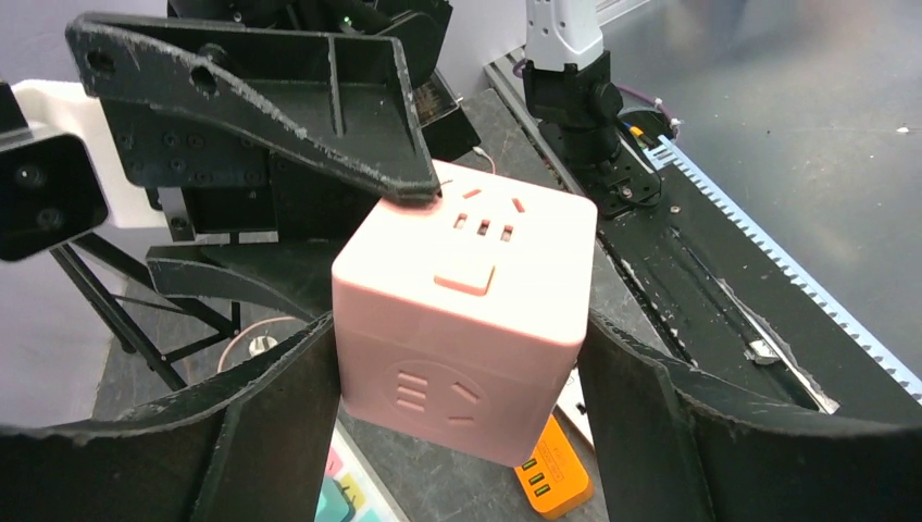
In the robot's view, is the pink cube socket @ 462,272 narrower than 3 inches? yes
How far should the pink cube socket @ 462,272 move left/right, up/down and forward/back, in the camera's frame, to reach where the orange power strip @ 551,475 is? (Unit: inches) 2.6 right / 6.4 down / 10.2 forward
